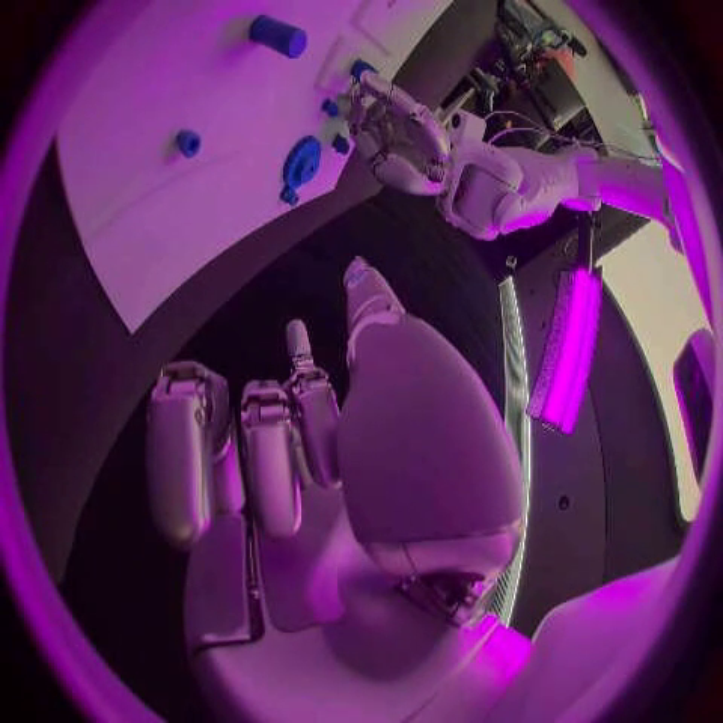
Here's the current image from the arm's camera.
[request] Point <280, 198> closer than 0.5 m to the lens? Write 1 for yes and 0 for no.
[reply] 1
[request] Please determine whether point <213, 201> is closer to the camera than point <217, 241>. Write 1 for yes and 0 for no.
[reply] 1
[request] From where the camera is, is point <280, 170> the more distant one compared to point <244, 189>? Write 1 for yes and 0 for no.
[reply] 1
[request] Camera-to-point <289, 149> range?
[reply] 0.180 m.
